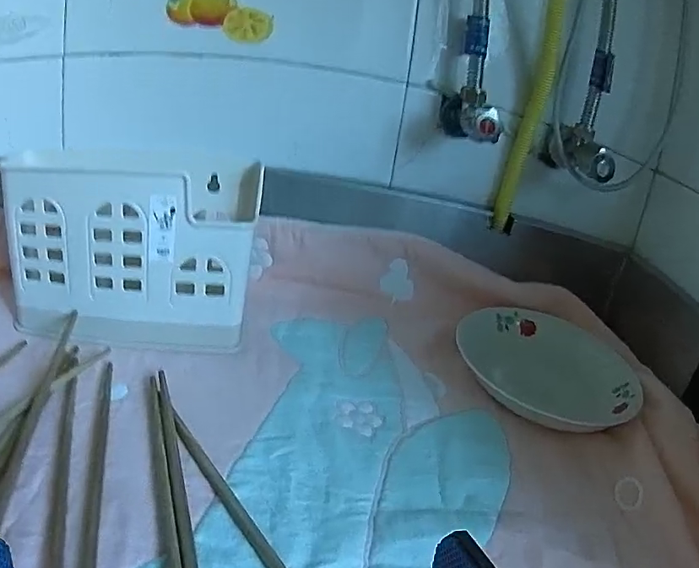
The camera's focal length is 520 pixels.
Give me the range from the camera to the surface at <572, 254>. Round it. Answer: Approximately 56 centimetres.
Camera-to-shallow dish located at <549, 371> range? Round it. Answer: It's 47 centimetres away.
I want the one farther from the camera, the surface at <434, 316> or the surface at <40, 368>. Answer: The surface at <434, 316> is farther.
Range to the surface at <29, 51>? Round it. Answer: Looks like 41 centimetres.
How much distance separates the camera from the surface at <156, 379>? Round it. Answer: 34 centimetres.
The surface at <29, 51> is how far from the shallow dish located at <549, 371>? Round it. Answer: Estimated: 59 centimetres.
From the camera, how far is the surface at <33, 40>? Round it. Answer: I'd say 41 centimetres.
